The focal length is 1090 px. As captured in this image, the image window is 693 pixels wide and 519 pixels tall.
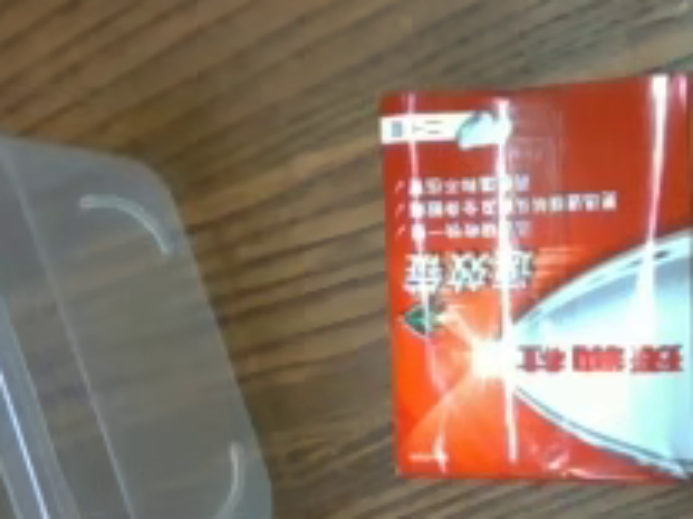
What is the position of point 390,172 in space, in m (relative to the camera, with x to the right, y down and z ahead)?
(0.011, -0.019, 0.246)

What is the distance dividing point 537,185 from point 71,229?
0.103 m

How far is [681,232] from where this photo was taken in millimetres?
222

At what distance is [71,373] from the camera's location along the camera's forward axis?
22.8cm

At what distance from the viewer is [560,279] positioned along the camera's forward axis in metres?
0.233

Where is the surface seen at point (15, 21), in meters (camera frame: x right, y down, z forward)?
(-0.090, -0.065, 0.328)

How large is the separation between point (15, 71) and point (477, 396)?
0.559ft

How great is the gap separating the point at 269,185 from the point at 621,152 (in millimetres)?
104

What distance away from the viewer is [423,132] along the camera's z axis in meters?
0.243

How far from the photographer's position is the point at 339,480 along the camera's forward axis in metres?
0.290

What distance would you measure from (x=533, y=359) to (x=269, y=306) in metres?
0.088

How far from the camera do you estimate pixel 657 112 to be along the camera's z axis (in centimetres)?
22.3

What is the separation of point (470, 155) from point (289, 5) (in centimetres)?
7.9

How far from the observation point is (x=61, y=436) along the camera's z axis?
0.215 m

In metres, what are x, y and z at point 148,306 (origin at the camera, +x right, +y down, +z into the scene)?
(-0.046, 0.012, 0.270)

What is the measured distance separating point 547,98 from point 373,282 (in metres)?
0.074

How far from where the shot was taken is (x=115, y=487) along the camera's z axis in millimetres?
229

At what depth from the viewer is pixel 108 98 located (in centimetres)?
31.6
